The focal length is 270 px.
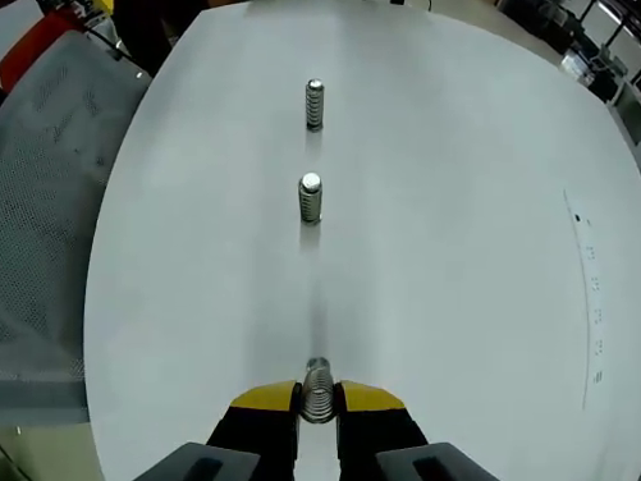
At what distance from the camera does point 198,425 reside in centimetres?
16.2

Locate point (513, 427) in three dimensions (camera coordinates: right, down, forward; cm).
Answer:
(19.0, 17.3, 16.3)

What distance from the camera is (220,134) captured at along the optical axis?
24.7 cm

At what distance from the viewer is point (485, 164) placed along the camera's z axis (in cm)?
25.0

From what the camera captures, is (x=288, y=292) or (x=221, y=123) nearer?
(x=288, y=292)

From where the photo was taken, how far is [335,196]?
0.227m

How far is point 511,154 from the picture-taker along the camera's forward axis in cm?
26.1

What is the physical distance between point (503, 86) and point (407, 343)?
1.396 feet

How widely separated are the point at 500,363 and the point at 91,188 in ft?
1.547

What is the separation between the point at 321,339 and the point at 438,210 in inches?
5.92

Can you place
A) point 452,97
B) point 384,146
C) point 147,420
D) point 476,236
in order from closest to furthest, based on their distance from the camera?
point 147,420 < point 476,236 < point 384,146 < point 452,97

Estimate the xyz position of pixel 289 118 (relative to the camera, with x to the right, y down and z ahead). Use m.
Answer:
(-0.030, -0.125, 0.255)

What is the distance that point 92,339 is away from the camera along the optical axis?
176mm

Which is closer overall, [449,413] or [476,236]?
[449,413]

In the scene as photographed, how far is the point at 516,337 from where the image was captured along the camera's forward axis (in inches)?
7.57

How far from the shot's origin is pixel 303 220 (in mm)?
216

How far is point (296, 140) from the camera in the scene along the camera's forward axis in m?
0.246

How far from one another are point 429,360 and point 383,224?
117 mm

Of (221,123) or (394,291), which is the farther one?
(221,123)

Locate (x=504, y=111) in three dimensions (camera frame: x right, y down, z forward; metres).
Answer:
(0.260, -0.190, 0.288)

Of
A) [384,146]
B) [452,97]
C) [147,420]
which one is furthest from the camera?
[452,97]

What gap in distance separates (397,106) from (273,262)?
21.6 cm

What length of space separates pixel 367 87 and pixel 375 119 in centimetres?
5.5
